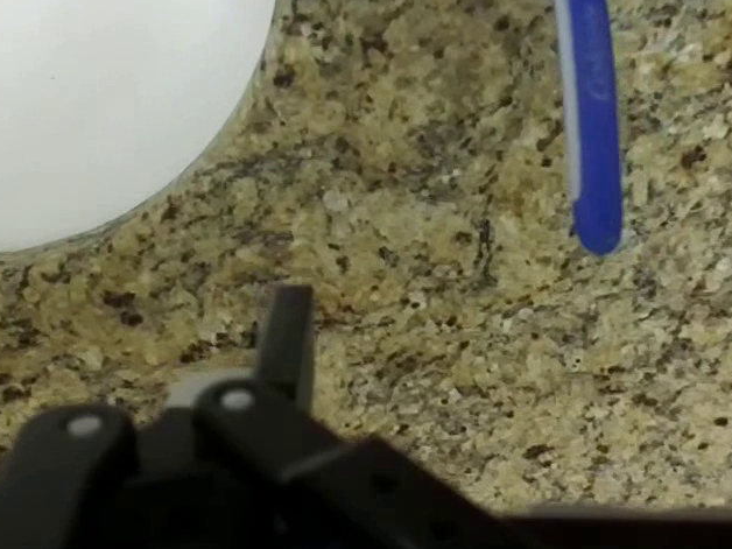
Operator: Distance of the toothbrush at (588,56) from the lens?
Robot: Approximately 16.5 cm.
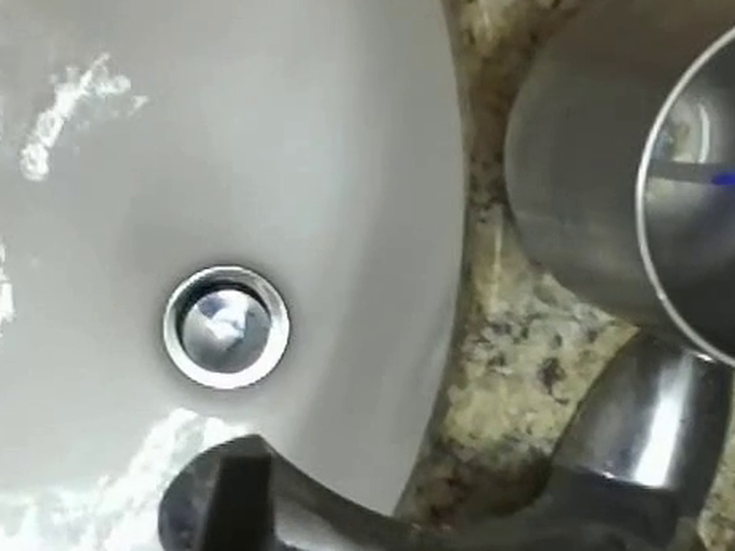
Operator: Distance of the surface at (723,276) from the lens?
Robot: Approximately 30.3 cm.
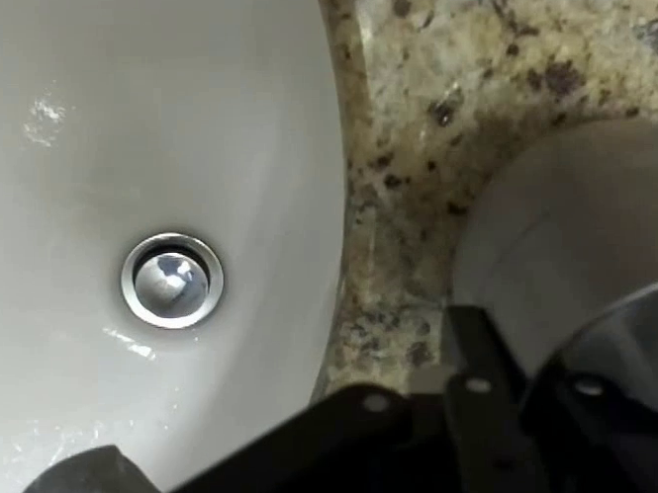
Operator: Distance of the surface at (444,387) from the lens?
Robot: Approximately 12.7 cm.
